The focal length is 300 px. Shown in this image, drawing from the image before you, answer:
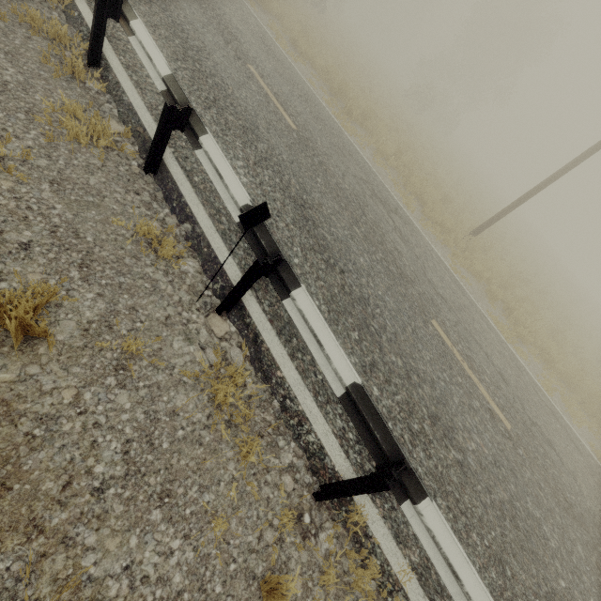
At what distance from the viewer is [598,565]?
4.52 meters

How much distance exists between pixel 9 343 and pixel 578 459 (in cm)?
965

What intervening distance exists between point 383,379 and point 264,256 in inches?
88.9

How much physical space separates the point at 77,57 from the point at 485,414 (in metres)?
8.02

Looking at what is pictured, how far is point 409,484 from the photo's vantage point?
7.84 ft

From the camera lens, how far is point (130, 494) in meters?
2.02

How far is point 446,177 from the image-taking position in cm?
1831

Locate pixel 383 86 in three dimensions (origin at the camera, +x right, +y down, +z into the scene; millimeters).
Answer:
(6633, -17051, 23984)

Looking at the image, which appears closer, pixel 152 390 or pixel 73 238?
pixel 152 390

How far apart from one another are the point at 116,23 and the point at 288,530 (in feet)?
24.2

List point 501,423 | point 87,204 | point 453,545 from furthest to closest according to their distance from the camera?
point 501,423, point 87,204, point 453,545

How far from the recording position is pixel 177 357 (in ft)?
8.91

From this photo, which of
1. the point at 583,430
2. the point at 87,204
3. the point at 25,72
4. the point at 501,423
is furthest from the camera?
the point at 583,430

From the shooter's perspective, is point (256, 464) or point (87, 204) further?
point (87, 204)

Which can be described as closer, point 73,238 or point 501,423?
point 73,238

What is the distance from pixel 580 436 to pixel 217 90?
12.1 meters

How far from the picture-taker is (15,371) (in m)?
2.01

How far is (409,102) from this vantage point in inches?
1260

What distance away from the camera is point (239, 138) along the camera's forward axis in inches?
202

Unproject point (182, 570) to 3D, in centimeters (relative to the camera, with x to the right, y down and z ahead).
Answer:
(-77, 177, 197)

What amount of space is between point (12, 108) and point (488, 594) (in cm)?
598

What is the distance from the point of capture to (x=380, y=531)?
111 inches
